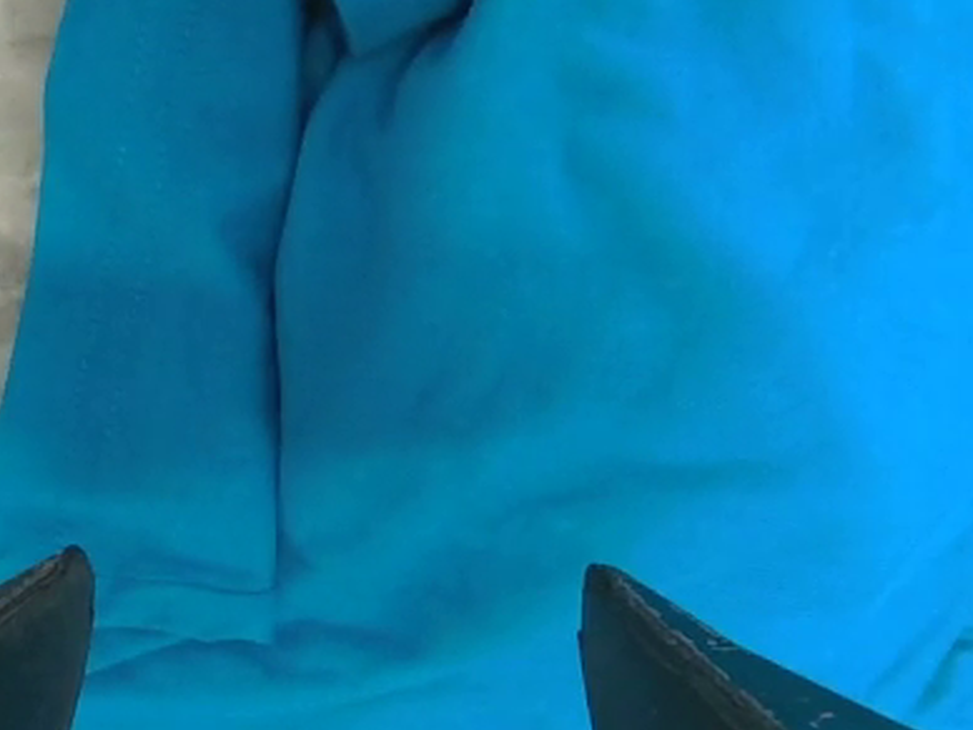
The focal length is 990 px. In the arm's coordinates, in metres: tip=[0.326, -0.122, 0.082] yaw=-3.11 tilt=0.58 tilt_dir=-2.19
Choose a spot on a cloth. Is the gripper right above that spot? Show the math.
Cloth: pixel (668, 219)
Going straight down, the gripper lands at: (245, 447)
Gap right in the image ≈ 0.077 m
Gap up in the image ≈ 0.044 m
Image right, in the arm's axes = (cos(yaw), sin(yaw)) = (cos(-3.11), sin(-3.11)) = (-1.000, -0.032)
Image up, in the arm's axes = (-sin(yaw), cos(yaw)) = (0.032, -1.000)
Move = gap right × image right + gap up × image up = 0.077 × (-1.000, -0.032) + 0.044 × (0.032, -1.000) = (-0.076, -0.046) m
Goal = tip + move = (0.326, -0.122) + (-0.076, -0.046) = (0.250, -0.168) m
Length of the move = √((-0.076)² + (-0.046)²) = 0.089 m
Lined up (within 0.02 m)? 0.089 ≥ 0.02, so no
